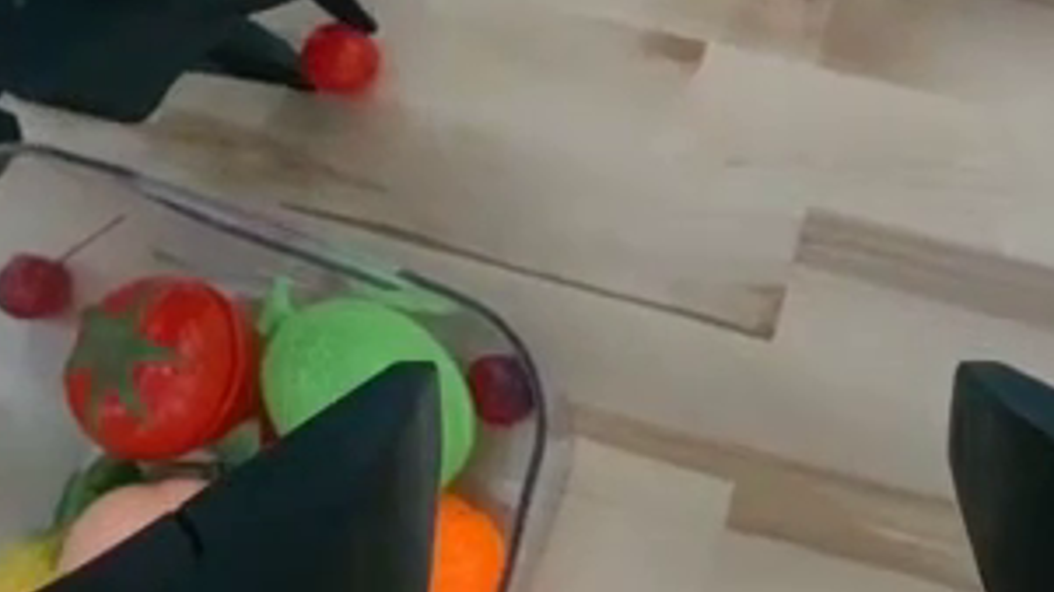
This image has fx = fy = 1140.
Prompt: which is deeper the red tomato at (152,373) or the cherry at (337,47)
Response: The cherry.

Prompt: How wide is the red tomato at (152,373), for grasping purposes, in millimeters?
Response: 48 mm.

Prompt: If I'm looking through this camera, how far away is the lime-green fruit at (337,341), in millimeters?
Response: 320 mm.

